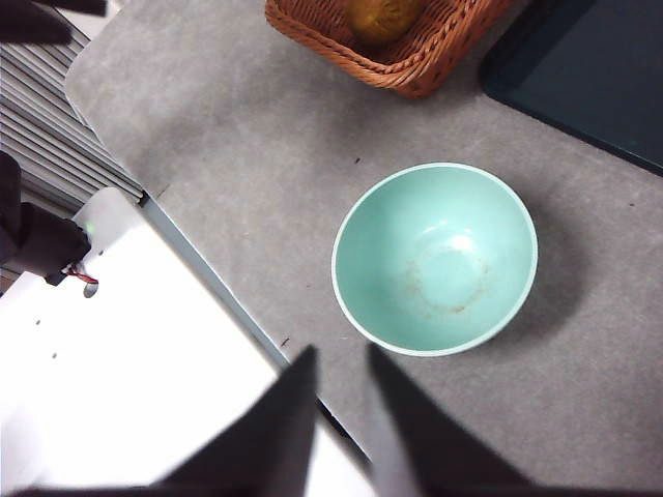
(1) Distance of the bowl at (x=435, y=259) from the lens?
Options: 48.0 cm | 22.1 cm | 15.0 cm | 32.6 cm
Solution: 32.6 cm
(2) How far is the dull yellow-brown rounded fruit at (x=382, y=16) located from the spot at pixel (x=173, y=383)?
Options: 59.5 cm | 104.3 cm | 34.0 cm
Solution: 34.0 cm
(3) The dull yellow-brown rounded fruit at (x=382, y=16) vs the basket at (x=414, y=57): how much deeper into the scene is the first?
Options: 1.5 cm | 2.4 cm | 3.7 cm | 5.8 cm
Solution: 5.8 cm
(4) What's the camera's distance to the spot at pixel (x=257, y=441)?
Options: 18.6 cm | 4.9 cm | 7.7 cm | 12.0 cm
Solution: 7.7 cm
